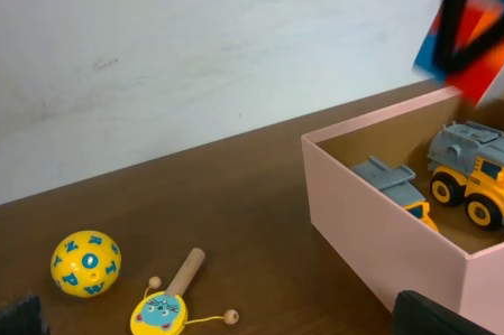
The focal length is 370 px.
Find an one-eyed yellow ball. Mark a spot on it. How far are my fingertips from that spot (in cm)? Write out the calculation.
Where the fingertips would meet: pixel (218, 312), depth ≈ 9.5 cm
One-eyed yellow ball: pixel (88, 254), depth ≈ 33.1 cm
Forward = object depth - fingertip depth = 33.1 - 9.5 = 23.6 cm
Right of the fingertips ≈ -12.1 cm
Down from the fingertips ≈ 3.1 cm
Total distance = √(forward² + right² + down²) = √(23.6² + (-12.1)² + 3.1²) = 26.7 cm
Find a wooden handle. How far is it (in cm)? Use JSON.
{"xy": [188, 271], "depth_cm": 34.7}
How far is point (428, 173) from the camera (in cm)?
38.7
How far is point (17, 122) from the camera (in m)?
0.553
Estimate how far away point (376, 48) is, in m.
0.618
